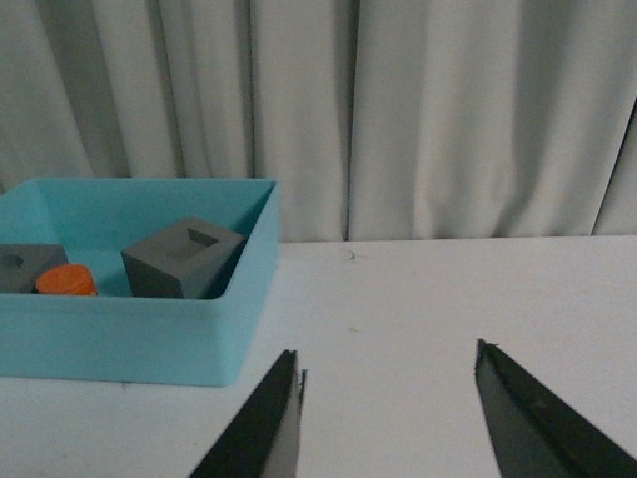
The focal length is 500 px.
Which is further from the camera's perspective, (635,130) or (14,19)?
(635,130)

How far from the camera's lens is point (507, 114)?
57.4 centimetres

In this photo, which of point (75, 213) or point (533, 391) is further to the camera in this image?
point (75, 213)

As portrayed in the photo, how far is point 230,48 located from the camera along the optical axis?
527mm

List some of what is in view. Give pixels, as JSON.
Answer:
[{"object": "box", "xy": [100, 340]}]

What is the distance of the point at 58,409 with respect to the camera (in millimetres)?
433

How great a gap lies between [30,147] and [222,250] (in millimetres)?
302

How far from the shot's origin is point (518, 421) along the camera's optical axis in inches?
3.14

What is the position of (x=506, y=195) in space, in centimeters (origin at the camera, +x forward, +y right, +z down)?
(64.1, 24.3, -5.6)

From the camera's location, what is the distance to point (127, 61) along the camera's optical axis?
1.750 feet

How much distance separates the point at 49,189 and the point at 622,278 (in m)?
0.704

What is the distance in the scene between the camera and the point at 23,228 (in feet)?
2.001

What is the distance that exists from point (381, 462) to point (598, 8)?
47.9 cm

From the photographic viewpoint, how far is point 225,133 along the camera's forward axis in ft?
1.894

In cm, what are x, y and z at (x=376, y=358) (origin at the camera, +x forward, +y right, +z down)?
(47.7, 5.5, 11.5)

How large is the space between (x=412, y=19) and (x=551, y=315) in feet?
1.119

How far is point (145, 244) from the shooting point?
507 millimetres

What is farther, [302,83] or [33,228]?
[33,228]
